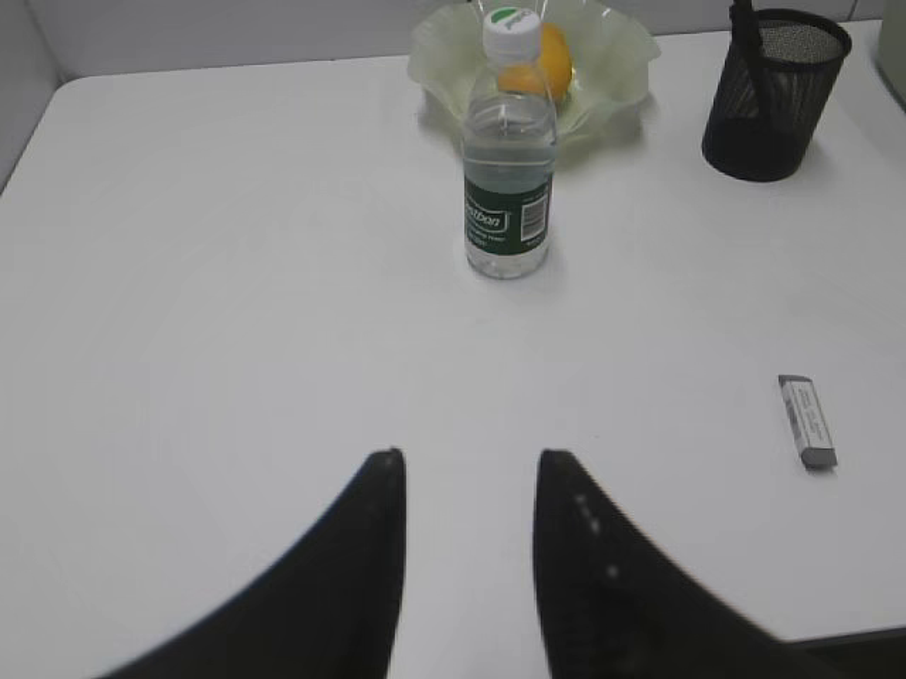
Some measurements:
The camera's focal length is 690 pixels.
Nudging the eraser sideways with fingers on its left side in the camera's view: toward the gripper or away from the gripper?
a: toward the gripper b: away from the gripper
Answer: b
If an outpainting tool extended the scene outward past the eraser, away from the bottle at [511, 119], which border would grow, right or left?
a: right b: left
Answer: a
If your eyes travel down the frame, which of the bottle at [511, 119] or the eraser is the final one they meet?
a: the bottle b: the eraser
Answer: b
